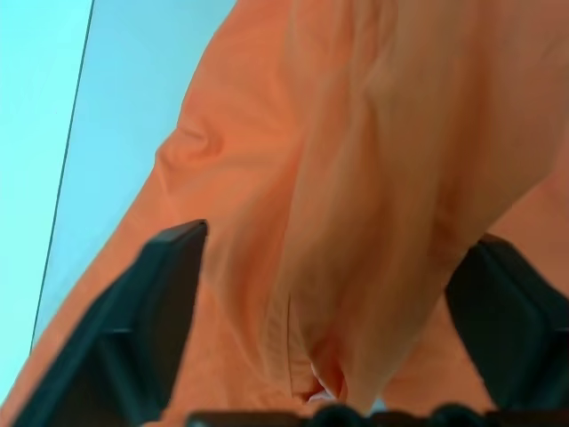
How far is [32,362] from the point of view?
7.57 inches

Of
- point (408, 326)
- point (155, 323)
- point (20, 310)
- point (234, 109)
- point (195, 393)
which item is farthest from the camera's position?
point (20, 310)

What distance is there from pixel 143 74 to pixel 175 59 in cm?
2.6

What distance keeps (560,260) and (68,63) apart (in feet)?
1.08

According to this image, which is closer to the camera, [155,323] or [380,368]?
[155,323]

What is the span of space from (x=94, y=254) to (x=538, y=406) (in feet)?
0.72

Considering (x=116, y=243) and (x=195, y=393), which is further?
(x=116, y=243)

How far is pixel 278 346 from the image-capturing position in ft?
0.36

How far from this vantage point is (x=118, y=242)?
0.622 ft

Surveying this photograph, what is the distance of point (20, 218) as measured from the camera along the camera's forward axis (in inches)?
9.23

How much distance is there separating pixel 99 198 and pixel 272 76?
5.39 inches

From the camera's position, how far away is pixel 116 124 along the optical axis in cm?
23.5

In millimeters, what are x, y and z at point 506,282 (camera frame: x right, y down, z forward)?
(47, 15, 73)

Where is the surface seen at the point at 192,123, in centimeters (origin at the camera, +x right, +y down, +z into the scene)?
(-4.5, -4.5, 17.4)

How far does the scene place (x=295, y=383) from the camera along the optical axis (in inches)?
4.65

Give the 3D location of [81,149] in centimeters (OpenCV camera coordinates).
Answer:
(-13.7, -4.3, 23.6)

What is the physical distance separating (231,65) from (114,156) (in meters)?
0.11

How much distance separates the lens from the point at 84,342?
5.9 centimetres

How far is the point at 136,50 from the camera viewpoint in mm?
249

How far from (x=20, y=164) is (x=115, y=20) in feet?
0.42

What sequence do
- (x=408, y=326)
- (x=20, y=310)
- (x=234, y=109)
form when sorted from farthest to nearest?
(x=20, y=310)
(x=234, y=109)
(x=408, y=326)

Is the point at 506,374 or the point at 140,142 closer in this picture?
the point at 506,374

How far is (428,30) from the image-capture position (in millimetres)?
79
